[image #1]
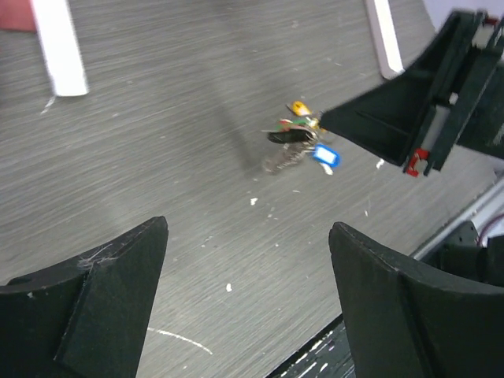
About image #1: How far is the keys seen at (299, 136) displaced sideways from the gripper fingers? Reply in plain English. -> It comes to 4.3 centimetres right.
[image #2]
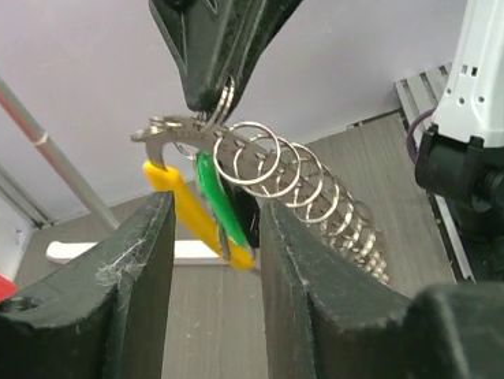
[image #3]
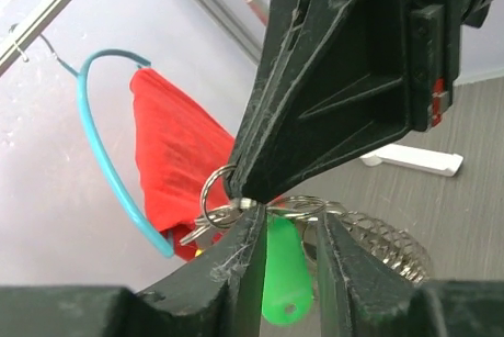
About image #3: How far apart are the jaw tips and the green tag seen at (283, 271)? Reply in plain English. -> Close to 2.0 centimetres.
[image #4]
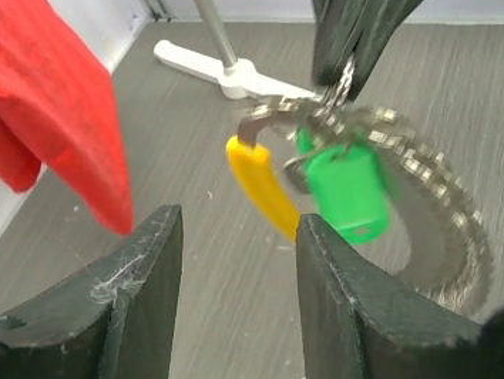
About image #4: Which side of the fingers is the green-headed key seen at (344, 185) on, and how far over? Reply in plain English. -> Estimate: 3.3 centimetres right.
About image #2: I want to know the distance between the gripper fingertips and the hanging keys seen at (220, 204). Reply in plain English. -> Looks like 3.9 centimetres.
